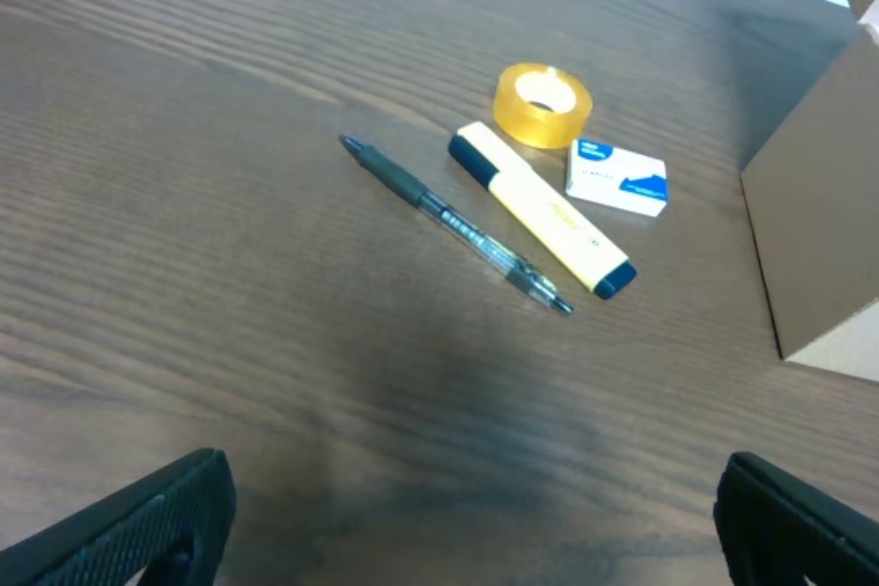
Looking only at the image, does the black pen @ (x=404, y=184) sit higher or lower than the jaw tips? higher
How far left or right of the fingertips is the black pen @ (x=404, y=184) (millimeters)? left 32
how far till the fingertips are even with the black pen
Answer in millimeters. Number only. 181
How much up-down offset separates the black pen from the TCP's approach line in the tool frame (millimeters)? up 7
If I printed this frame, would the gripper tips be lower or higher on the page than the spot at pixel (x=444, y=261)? lower
